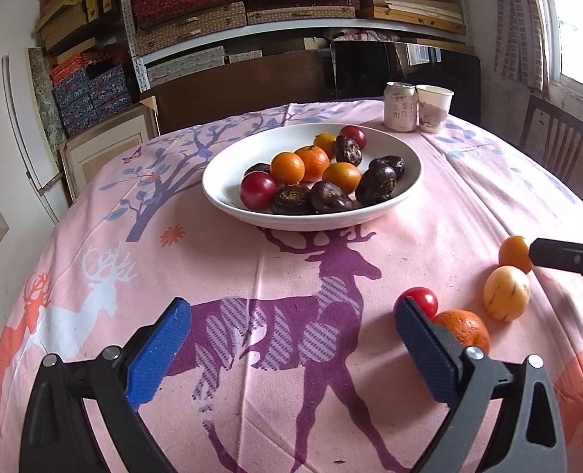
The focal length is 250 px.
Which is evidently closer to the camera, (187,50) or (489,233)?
(489,233)

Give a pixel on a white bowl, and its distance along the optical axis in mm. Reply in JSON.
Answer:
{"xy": [413, 168], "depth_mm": 252}

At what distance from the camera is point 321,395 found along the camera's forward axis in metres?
0.126

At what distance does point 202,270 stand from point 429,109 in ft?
1.463

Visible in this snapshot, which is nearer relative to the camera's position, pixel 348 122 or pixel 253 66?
pixel 348 122

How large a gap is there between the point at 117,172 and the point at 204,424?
0.524 m

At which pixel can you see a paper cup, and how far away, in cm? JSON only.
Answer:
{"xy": [434, 108], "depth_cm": 35.8}

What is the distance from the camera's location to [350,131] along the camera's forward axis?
31.8 centimetres

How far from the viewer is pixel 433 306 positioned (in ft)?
0.456

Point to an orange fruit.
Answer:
(514, 253)

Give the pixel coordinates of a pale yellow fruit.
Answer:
[506, 294]

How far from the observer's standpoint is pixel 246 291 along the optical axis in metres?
0.192

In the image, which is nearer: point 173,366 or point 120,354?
point 120,354

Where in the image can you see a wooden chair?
(559, 153)

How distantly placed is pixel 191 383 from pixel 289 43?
4.513ft

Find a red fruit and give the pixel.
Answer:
(421, 300)

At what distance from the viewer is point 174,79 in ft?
3.076

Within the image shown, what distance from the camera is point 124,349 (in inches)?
2.63

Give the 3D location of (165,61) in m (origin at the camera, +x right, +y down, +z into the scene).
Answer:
(-0.615, -0.848, 0.897)

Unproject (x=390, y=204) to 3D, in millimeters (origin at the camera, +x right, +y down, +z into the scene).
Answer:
(80, -26, 193)

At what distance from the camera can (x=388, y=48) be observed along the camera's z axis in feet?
2.920

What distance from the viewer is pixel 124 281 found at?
0.211 metres

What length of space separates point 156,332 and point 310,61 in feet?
4.095
